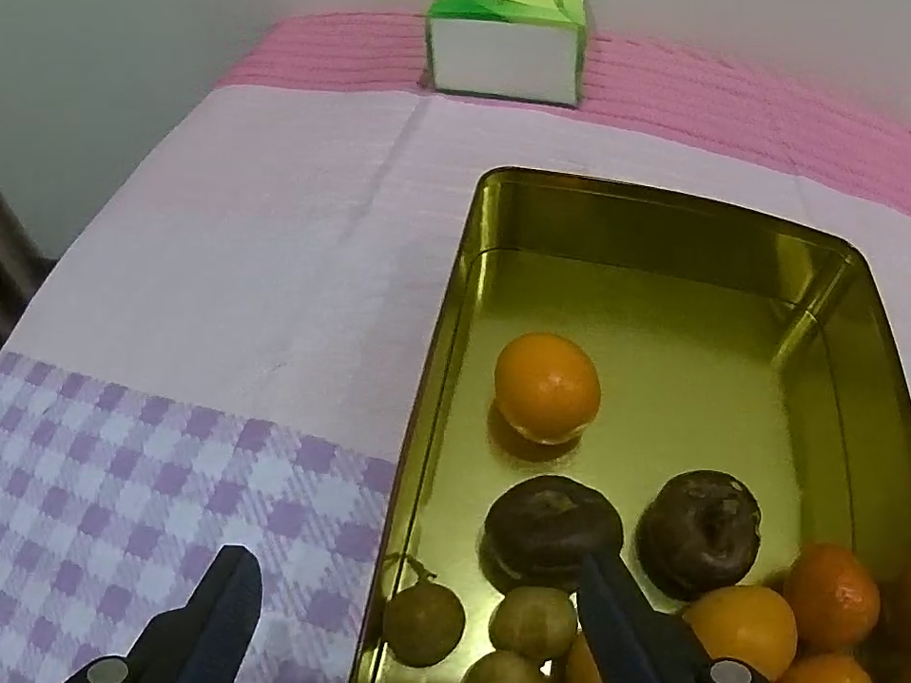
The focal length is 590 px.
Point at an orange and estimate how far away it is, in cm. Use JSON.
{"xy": [543, 374], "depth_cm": 19.1}
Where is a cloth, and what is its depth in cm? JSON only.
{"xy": [210, 379], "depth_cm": 23.3}
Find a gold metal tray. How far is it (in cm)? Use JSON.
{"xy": [738, 340], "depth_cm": 22.8}
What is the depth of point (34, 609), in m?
0.185
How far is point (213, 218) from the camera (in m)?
0.286
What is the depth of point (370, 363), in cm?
23.2
